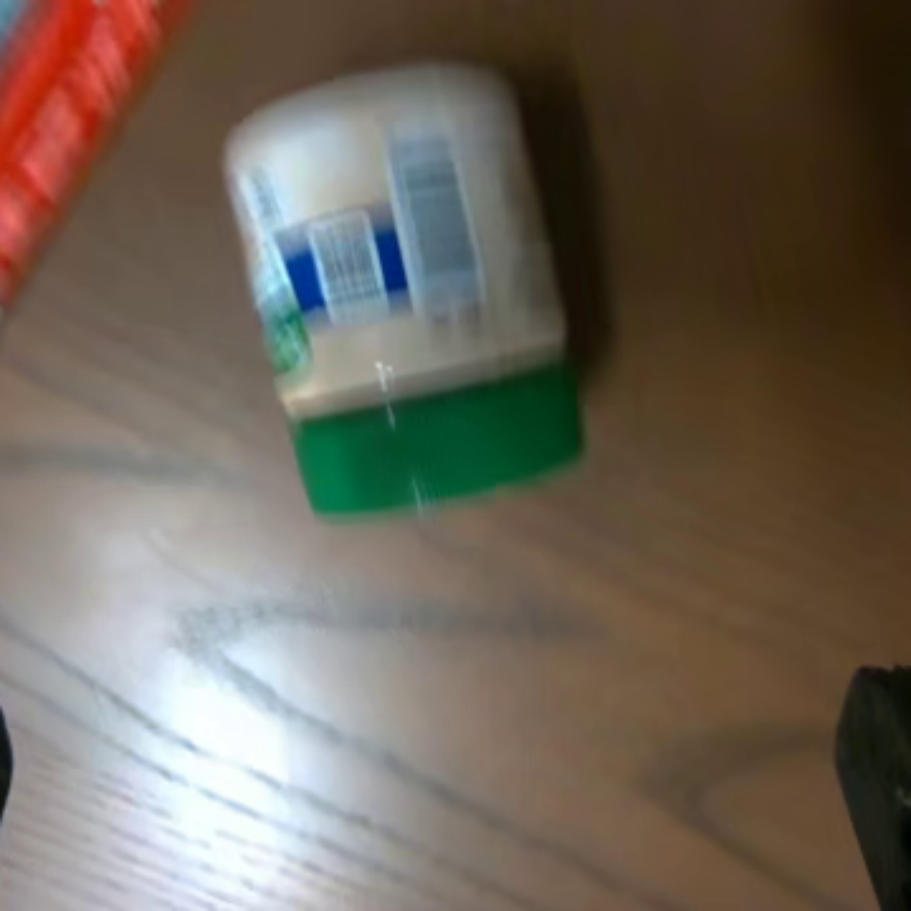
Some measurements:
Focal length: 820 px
1. Measure the sideways offset of the green-lidded Knorr jar at pixel (378,165) from the jaws. [centimetres] Answer in JSON. Use signs: + is right.
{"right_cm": -0.7}
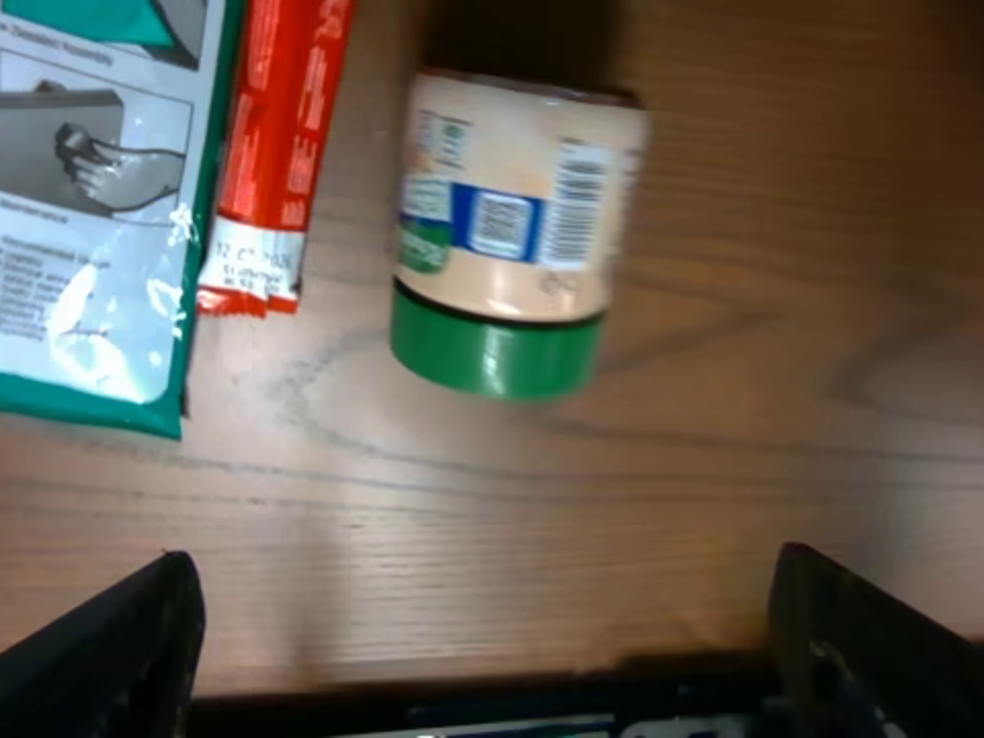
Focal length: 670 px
2. Measure the sideways offset of the red packet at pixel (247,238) from the jaws. [centimetres] Answer in JSON. Count right as positive.
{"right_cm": -7.4}
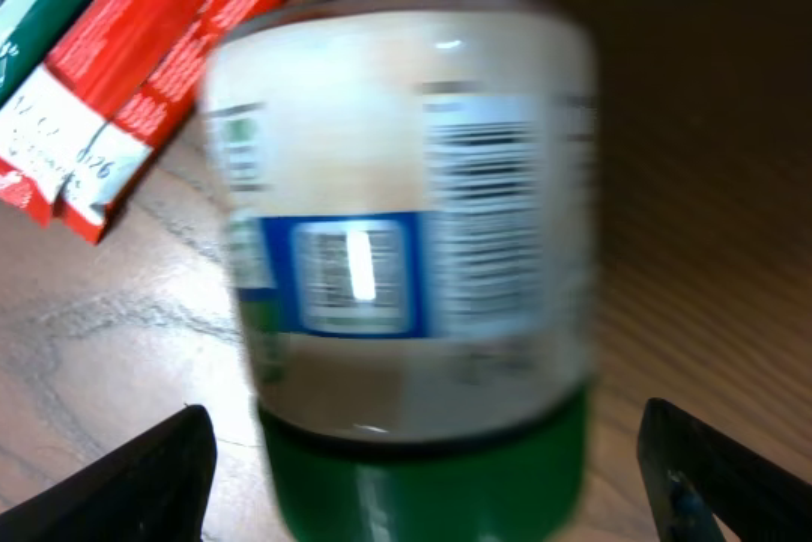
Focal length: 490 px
3. Measure the sideways offset of the red packet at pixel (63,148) from the jaws. [centimetres] Answer in JSON. Use signs: + is right.
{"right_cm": -8.0}
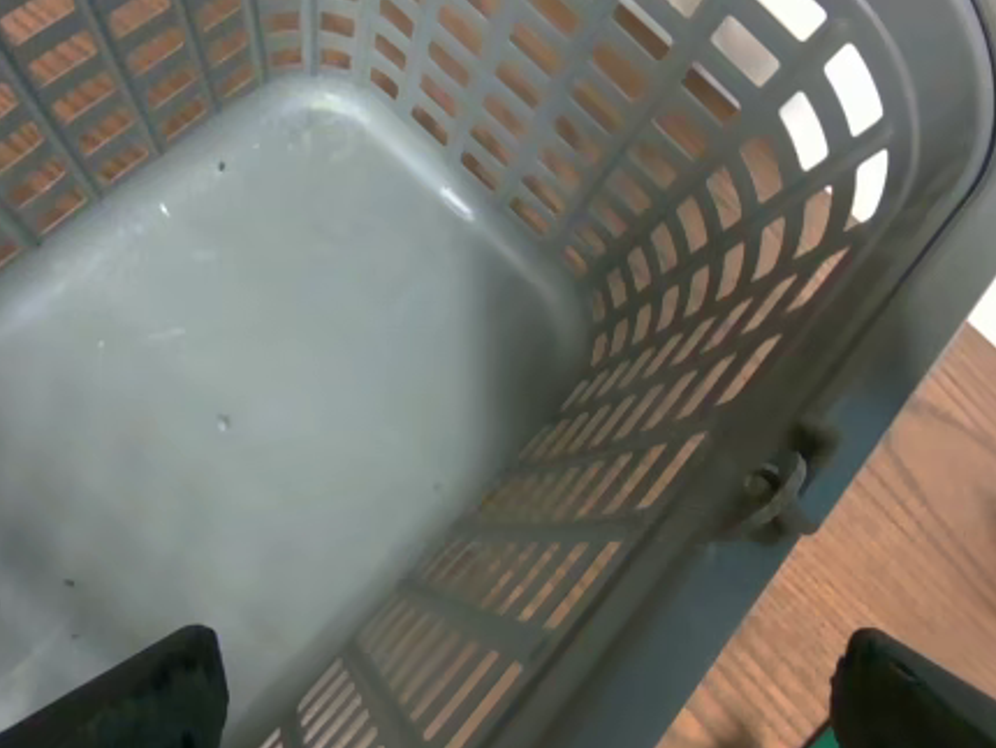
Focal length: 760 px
4. Measure the sideways offset of the grey basket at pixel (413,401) from the jaws. [centimetres] Answer in JSON. Use signs: + is right.
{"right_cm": -5.8}
